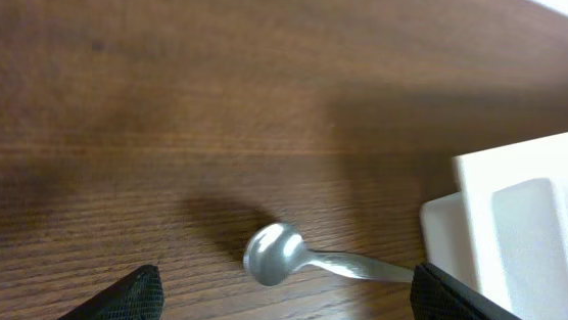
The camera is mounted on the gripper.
the point at column 512, row 178 z distance from camera: 17.2 centimetres.
the point at column 306, row 196 distance from viewpoint: 16.7 centimetres.
distance from camera to the point at column 82, row 202: 12.0 centimetres.
the point at column 43, row 306 z-depth: 11.1 centimetres.
the point at column 303, row 193 distance from viewpoint: 16.6 centimetres.
distance camera to the point at column 562, row 140: 20.3 centimetres.
the point at column 395, row 54 camera range: 21.2 centimetres.
